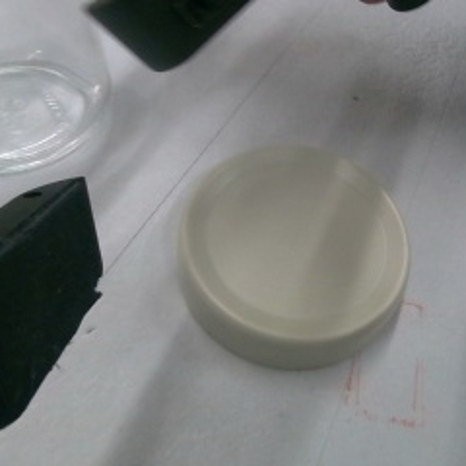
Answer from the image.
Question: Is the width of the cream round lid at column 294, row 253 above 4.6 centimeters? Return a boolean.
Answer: true

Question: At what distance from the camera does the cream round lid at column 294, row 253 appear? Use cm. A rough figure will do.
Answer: It's 14 centimeters away.

